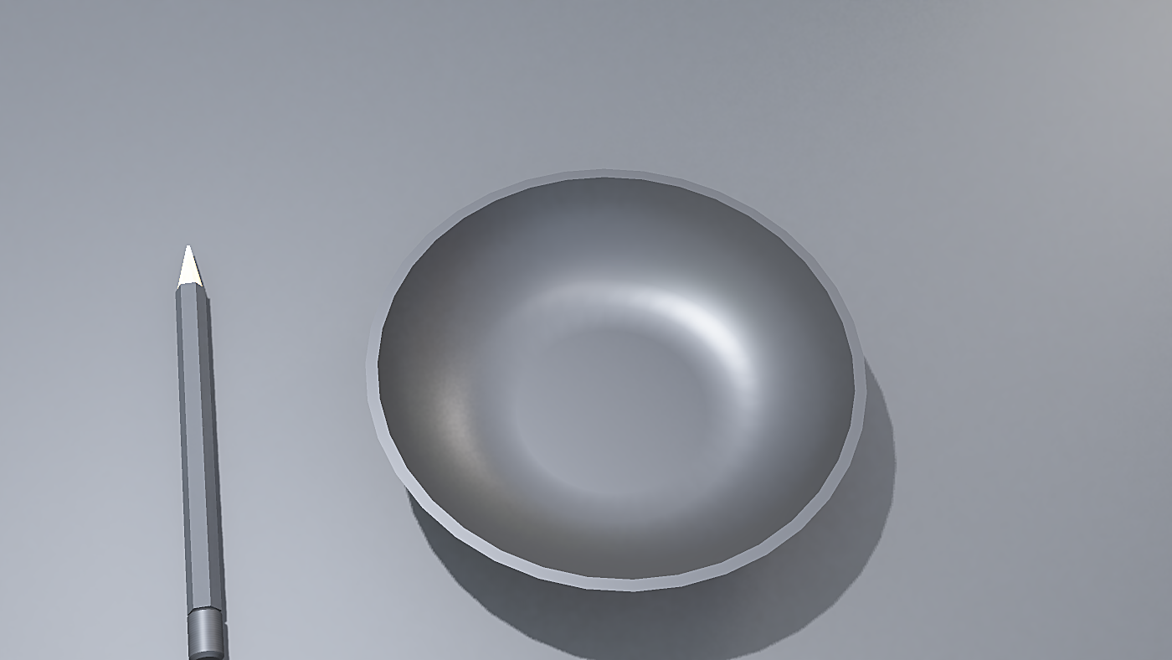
Which of the spot at (924, 233) or the pencil seen at (197, 469) is the shorter distance from the camera?
pencil seen at (197, 469)
does the camera sit more than 60 cm from the bowl seen at (615, 379)
True or false?
false
How much is the distance from the spot at (924, 233) to the bowl seen at (615, 379), in centimetres? Roughly is fine. Number only.
11
At what distance from the camera does the spot at (539, 280) appear, in centimetres? Roughly is fine. Number only.
40
Need depth of the spot at (441, 293) from the camera. Give it in centimetres. Roughly is fine. Number only.
39
What's the camera depth reading for the spot at (634, 232), in centimetres? Roughly is fine. Number only.
40
